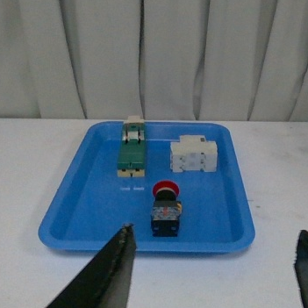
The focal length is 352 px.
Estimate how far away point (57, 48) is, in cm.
66.7
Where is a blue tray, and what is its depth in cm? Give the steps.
Location: (82, 228)
Endpoints: (59, 186), (244, 188)
Span in the image = √((244 - 59)² + (188 - 186)²) = 185 px
True span ≈ 26.8 cm
Distance = focal length × true span / span in the image = 352 × 26.8 / 185 = 51.0 cm
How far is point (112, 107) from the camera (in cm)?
74.3
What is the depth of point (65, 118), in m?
0.763
